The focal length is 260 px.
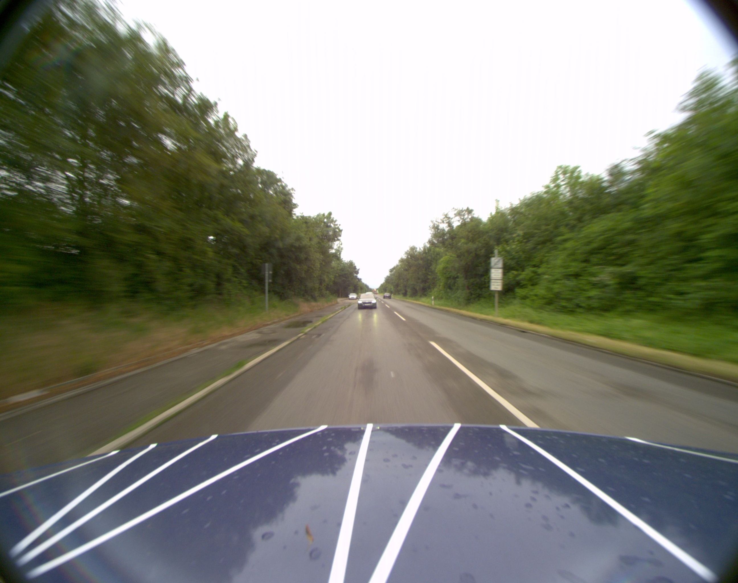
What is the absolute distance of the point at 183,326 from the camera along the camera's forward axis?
7.79 metres

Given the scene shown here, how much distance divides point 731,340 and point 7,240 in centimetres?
1686

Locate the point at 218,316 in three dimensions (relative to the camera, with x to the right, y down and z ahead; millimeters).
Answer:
(-6420, 927, 10947)

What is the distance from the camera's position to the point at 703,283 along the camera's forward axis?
8.46 metres

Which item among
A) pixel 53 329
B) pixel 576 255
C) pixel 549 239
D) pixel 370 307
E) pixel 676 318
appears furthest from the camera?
pixel 370 307

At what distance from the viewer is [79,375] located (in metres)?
4.51

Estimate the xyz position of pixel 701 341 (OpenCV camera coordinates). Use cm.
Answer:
(932, 132, 728)

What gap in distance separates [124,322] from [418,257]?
40.9m

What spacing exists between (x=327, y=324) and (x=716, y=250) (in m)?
14.7

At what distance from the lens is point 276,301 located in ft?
59.8

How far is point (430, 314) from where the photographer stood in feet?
63.2

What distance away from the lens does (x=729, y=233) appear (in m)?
7.41

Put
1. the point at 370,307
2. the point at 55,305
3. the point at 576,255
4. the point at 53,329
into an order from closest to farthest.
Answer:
the point at 53,329 < the point at 55,305 < the point at 576,255 < the point at 370,307

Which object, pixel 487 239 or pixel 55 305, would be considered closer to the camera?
pixel 55 305

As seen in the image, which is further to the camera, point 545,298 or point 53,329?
point 545,298

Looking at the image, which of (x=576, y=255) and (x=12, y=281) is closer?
(x=12, y=281)

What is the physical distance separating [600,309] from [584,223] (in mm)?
6493

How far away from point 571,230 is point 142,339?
21497 mm

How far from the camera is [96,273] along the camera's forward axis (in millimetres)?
6366

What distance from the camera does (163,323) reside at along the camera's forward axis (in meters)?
7.61

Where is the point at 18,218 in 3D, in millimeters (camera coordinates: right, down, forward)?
(-6657, -1437, 4897)

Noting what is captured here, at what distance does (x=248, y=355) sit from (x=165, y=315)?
346 centimetres

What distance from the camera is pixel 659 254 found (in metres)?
10.2
